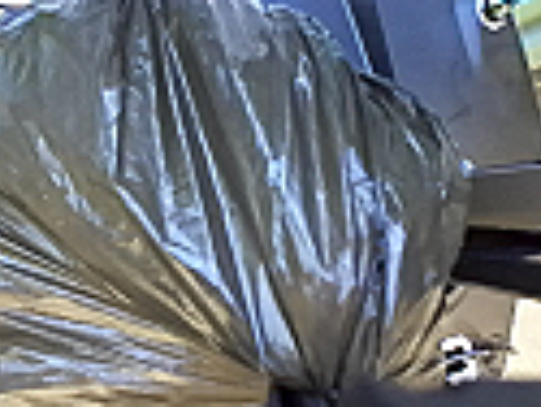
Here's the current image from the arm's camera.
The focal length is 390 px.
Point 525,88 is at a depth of 58.1 cm.
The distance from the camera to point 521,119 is 57.3 cm.
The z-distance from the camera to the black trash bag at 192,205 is 12.8 cm.
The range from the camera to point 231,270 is 12.3 cm.
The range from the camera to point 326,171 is 13.6 cm.
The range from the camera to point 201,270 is 12.4 cm.
